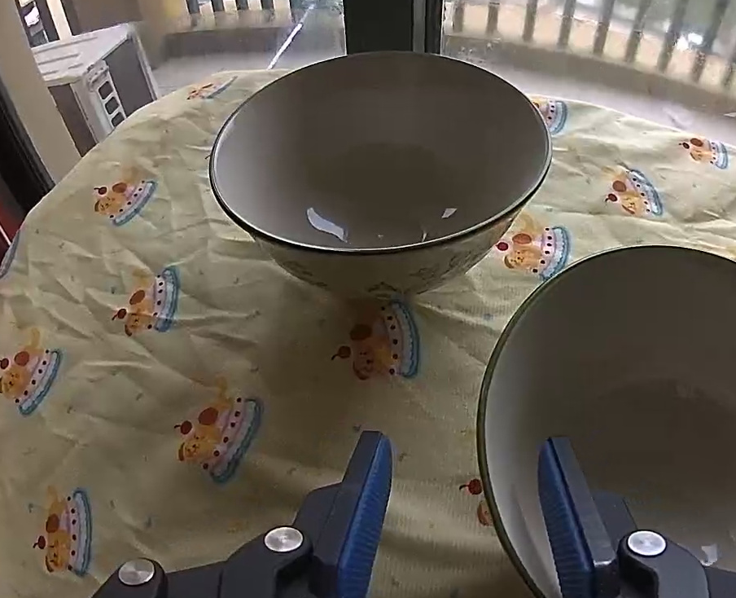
What's the depth of the yellow tablecloth at pixel 147,400 in this frame? Roughly is fine. Say it as you would aloud.
two hundred millimetres
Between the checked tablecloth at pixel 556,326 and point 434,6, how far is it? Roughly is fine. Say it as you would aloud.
not in this picture
Point to a patterned bowl.
379,172
